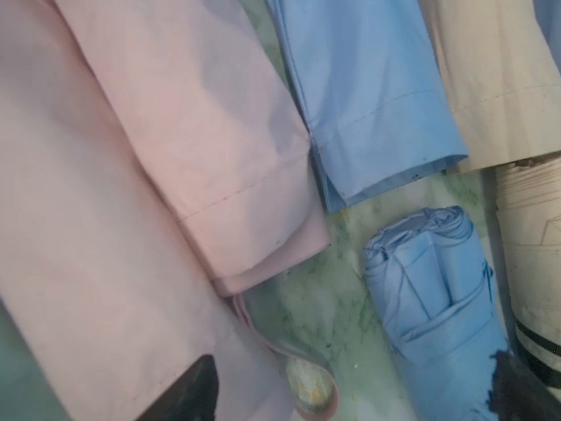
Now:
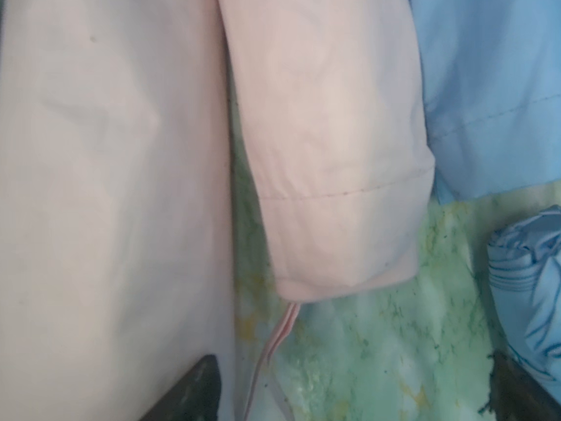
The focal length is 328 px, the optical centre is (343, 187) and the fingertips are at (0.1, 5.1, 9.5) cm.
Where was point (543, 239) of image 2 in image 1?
[394, 238]
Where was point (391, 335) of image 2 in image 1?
[283, 338]
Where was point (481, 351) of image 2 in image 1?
[374, 346]
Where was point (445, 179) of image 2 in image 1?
[331, 183]
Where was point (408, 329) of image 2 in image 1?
[299, 332]
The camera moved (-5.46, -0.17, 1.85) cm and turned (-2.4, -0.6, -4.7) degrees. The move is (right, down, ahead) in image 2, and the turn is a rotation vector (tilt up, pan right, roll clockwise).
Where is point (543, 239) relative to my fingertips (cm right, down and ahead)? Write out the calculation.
Match in image 1: (394, 238)
Lens distortion: small
Without the rotation = (394, 238) rotated by (2.4, 0.6, 4.7) degrees = (393, 228)
Disparity in x = 393 − 543 = -150 px
Pixels from centre = 393 − 343 = 50 px
Depth = (focal length × move right − pixels from centre × move ahead) / disparity = (328 × (-5.46) − 50 × 1.85) / (-150) = (-1790.88 − 92.5) / (-150) = -1883.38 / (-150) = 12.6 cm
Right of the camera ≈ 7.7 cm
Down from the camera ≈ 1.8 cm
Offset = (right, down, depth) − fingertips = (7.7, 1.8, 12.6) − (0.1, 5.1, 9.5) = (7.6, -3.3, 3.1) cm
Between the fingers? no
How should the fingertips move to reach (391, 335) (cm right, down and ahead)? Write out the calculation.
Match in image 1: (283, 338)
Lens distortion: small
Without the rotation = (283, 338) rotated by (2.4, 0.6, 4.7) degrees = (276, 316)
Disparity in x = 276 − 391 = -115 px
Pixels from centre = 276 − 343 = -67 px
Depth = (focal length × move right − pixels from centre × move ahead) / disparity = (328 × (-5.46) − (-67) × 1.85) / (-115) = (-1790.88 − (-123.95)) / (-115) = -1666.93 / (-115) = 14.5 cm
Right of the camera ≈ 2.1 cm
Down from the camera ≈ 6.1 cm
Offset = (right, down, depth) − fingertips = (2.1, 6.1, 14.5) − (0.1, 5.1, 9.5) = (2.0, 1.0, 5.0) cm
Between the fingers? no
